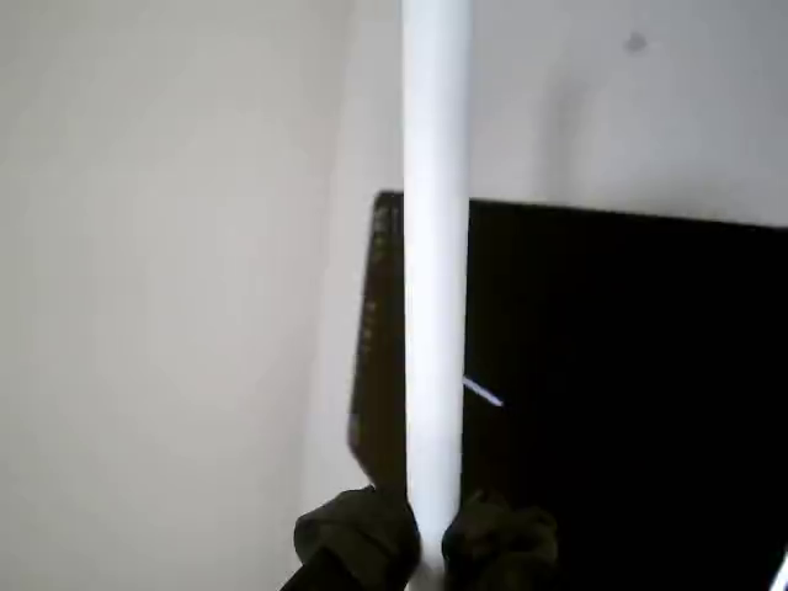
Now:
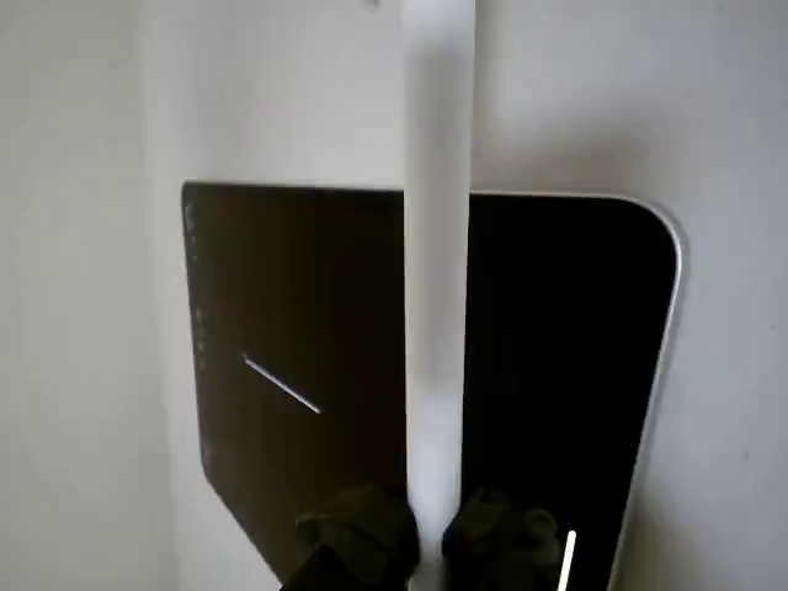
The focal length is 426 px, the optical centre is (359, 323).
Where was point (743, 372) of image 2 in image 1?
out of view
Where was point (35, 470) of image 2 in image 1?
[200, 410]
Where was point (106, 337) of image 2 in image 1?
[270, 307]
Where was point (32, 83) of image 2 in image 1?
[248, 83]
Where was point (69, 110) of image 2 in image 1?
[273, 109]
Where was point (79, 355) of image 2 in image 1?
[248, 319]
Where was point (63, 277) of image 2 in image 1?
[247, 252]
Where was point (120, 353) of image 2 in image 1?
[278, 323]
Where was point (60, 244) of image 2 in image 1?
[250, 224]
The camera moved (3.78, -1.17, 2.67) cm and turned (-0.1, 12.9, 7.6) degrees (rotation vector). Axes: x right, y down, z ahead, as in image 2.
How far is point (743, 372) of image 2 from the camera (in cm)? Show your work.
In image 1: out of view, so can't triangulate
Depth by eye ≈ 6.5 cm
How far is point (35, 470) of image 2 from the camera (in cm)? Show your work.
In image 1: (200, 410)
Lens distortion: small
Without the rotation = (200, 410) rotated by (0.1, -12.9, -7.6) degrees = (94, 449)
Shift in x = 94 - 35 = 59 px
Pixels from centre = 94 - 359 = -265 px
Depth = (focal length * move right - pixels from centre * move ahead) / shift = (426 * 3.78 - (-265) * 2.67) / 59 = (1610.28 - (-707.55)) / 59 = 2317.83 / 59 = 39.3 cm
